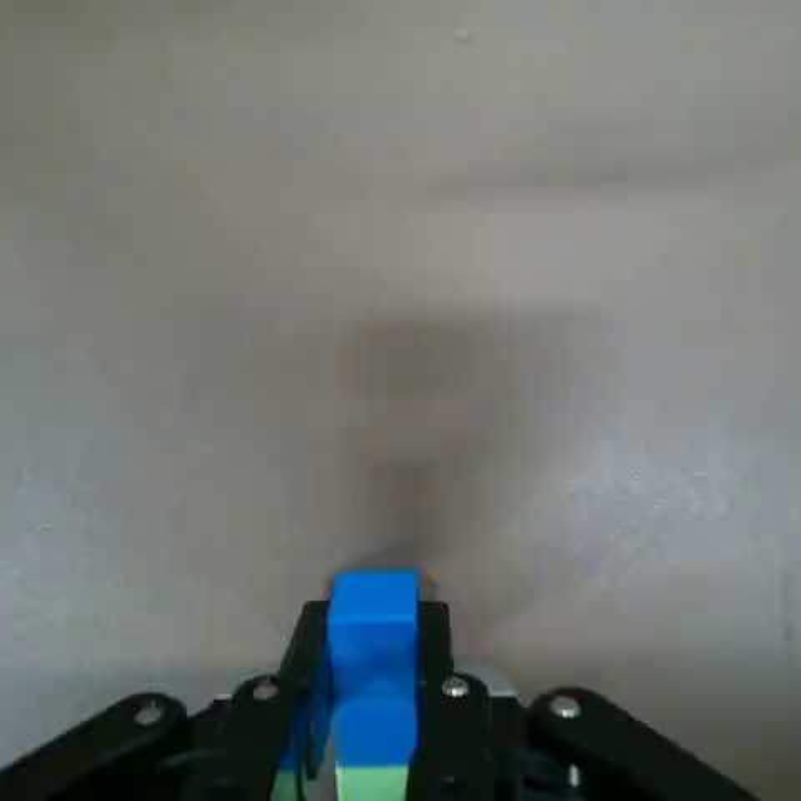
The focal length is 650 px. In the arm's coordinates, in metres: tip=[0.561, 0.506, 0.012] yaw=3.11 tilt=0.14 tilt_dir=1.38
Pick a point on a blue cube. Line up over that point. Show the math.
Blue cube: pixel (374, 606)
Going straight down, the gripper lands at: (380, 629)
Error right in the picture: about 0.001 m
Error up in the picture: about 0.015 m
Picture right, in the arm's axes = (cos(yaw), sin(yaw)) = (cos(3.11), sin(3.11)) = (-1.000, 0.032)
Picture up, in the arm's axes = (-sin(yaw), cos(yaw)) = (-0.032, -1.000)
Move = error right * picture right + error up * picture up = 0.001 * (-1.000, 0.032) + 0.015 * (-0.032, -1.000) = (-0.001, -0.015) m
Goal = tip + move = (0.561, 0.506) + (-0.001, -0.015) = (0.560, 0.491) m
Length of the move = sqrt((-0.001)^2 + (-0.015)^2) = 0.015 m
Lined up already (within 0.02 m)? 0.015 < 0.02, so yes
